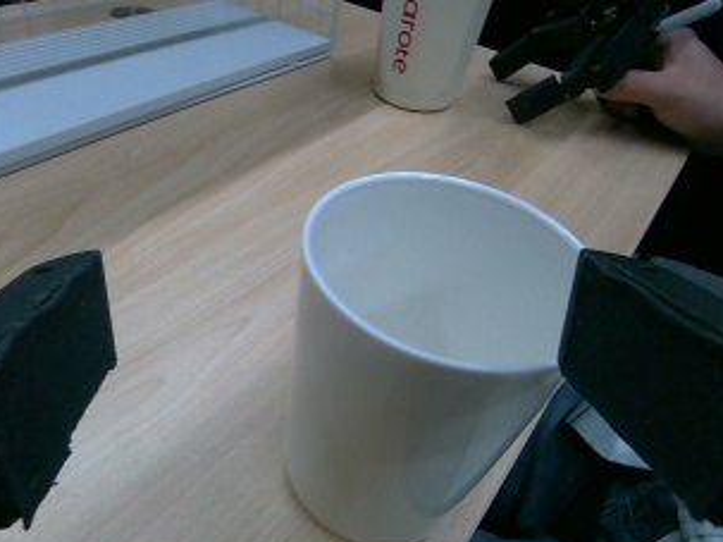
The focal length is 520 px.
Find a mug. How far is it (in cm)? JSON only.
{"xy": [416, 359], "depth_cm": 10.3}
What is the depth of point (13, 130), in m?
0.318
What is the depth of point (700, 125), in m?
0.400
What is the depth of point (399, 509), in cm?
15.1
